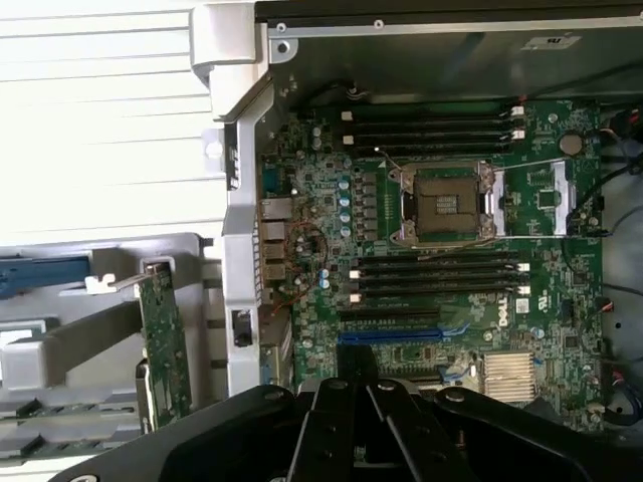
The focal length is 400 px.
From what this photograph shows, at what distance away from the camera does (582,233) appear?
0.362 meters

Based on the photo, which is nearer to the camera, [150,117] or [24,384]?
[24,384]

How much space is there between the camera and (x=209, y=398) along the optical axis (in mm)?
379

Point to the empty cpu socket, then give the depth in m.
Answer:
[448,205], 0.357 m

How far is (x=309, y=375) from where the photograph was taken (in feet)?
1.210

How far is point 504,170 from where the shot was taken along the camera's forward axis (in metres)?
0.356

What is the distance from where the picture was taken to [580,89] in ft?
1.114

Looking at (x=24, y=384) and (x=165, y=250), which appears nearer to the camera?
(x=24, y=384)

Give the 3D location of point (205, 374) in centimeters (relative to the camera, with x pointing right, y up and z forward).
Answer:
(-11.1, -12.4, 37.9)

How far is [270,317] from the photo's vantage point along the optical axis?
12.34 inches

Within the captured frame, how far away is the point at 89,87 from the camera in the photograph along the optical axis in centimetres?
36.4

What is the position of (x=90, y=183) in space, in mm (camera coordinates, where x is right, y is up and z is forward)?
(-217, 59, 369)

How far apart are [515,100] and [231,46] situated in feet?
0.859

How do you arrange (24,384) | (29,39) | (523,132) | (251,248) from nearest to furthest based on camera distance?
(251,248) → (24,384) → (523,132) → (29,39)

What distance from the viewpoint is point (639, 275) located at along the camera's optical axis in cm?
37.9

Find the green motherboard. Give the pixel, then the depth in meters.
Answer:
(421, 301), 0.365 meters

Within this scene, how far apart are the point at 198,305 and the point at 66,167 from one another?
18.0 centimetres

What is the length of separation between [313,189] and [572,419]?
32.7 centimetres

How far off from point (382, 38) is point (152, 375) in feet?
0.912
